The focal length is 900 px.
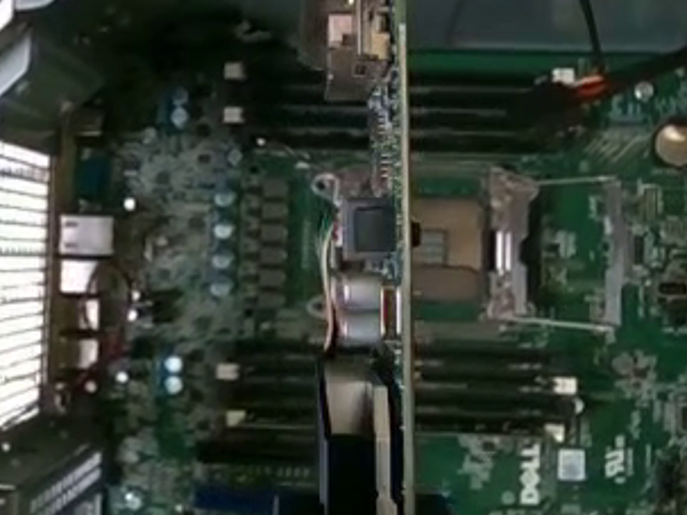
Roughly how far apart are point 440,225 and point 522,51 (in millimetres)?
88

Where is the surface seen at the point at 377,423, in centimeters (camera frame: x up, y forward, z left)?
(-2.5, 14.0, -0.5)

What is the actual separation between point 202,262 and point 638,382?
203 mm

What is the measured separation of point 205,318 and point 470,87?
16.3 cm

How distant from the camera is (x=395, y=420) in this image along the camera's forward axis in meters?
0.144

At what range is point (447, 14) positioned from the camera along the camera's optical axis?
1.148 feet

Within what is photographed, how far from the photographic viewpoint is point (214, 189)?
41.5 cm

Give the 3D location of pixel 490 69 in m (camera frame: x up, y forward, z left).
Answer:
(0.087, 0.408, -0.067)

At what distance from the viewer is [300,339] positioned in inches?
16.25

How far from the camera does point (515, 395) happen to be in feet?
1.331

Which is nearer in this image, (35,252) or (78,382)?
(35,252)

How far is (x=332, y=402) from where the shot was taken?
145 mm

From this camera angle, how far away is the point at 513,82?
0.407m

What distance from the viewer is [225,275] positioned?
1.360ft

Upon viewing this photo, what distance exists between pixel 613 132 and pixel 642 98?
20 mm

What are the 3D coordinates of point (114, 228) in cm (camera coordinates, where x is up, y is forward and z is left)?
(1.3, 39.1, 10.1)

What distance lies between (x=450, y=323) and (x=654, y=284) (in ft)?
0.302

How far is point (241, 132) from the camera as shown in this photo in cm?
41.3

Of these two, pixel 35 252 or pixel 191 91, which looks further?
pixel 191 91

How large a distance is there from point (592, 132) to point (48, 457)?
0.896 feet
